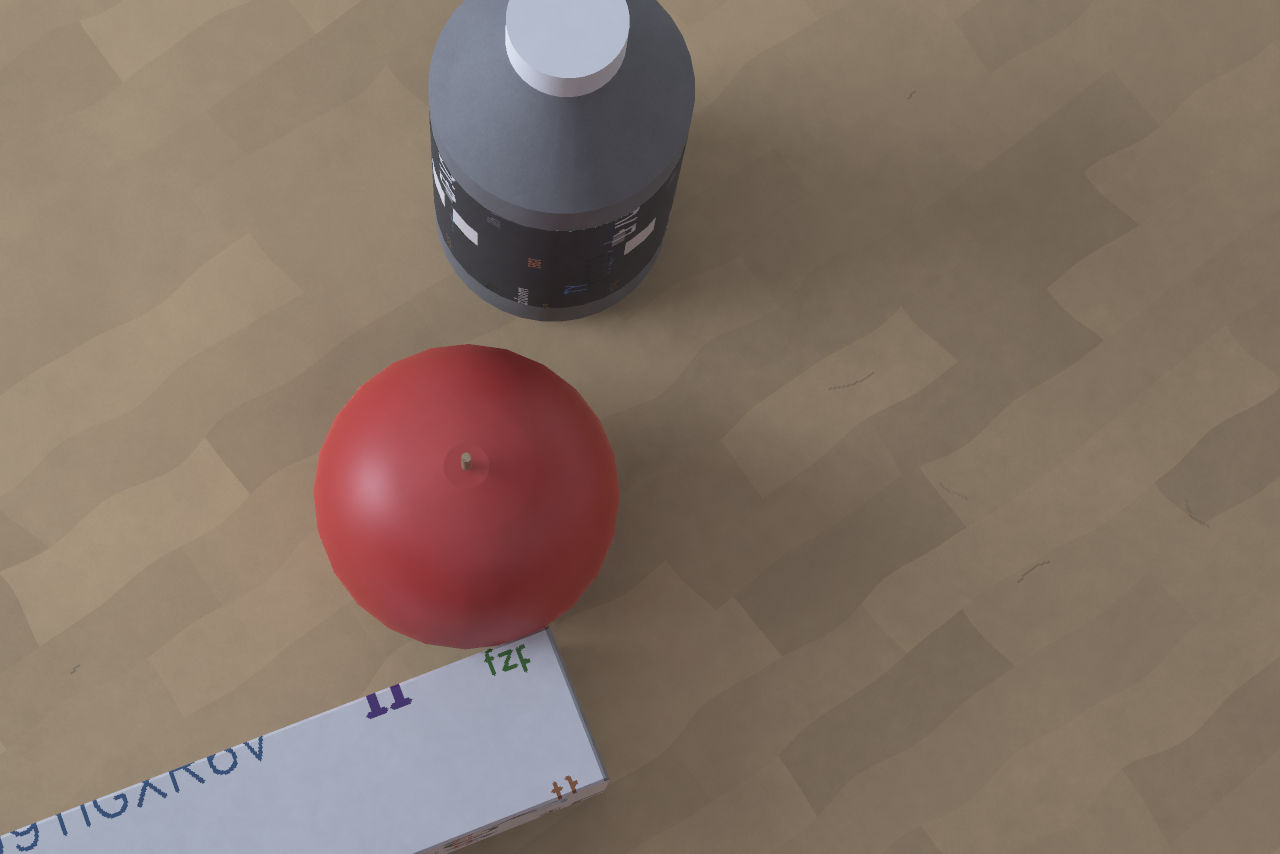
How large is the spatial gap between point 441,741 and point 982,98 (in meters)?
0.26

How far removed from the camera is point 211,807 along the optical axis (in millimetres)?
694

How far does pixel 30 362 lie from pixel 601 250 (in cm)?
17.6

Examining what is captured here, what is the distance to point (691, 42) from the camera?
0.79m

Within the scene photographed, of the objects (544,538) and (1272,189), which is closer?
(544,538)

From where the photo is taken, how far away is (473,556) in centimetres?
67.9

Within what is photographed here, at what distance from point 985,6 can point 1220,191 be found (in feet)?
0.30

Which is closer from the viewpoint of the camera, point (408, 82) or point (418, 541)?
point (418, 541)

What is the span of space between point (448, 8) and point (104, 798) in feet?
0.85

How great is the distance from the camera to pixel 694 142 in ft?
2.57

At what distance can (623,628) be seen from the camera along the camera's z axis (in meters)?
0.75

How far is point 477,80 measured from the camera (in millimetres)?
658

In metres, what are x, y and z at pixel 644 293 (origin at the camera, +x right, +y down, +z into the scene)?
(0.001, -0.039, 0.772)

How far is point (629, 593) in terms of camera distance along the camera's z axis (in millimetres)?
751

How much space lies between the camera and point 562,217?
672mm

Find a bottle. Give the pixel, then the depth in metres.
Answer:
(557,148), 0.655 metres

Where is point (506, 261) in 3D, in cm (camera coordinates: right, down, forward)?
(-3.7, -4.5, 71.8)

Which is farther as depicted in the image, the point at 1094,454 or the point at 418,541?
the point at 1094,454
